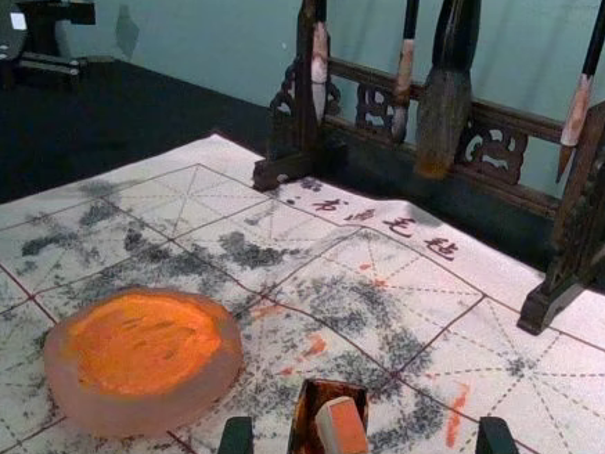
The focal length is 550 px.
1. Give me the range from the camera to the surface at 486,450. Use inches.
I'd say 5.8 in.
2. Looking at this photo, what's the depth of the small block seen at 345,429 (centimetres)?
Somewhere near 17.0 cm.
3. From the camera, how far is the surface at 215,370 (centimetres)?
Around 26.3 cm.
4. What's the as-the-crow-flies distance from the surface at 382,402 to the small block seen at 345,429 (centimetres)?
About 9.4 cm apart.
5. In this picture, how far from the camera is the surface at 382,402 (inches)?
The camera is 10.2 in from the surface at 382,402.
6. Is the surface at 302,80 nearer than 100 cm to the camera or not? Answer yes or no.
yes
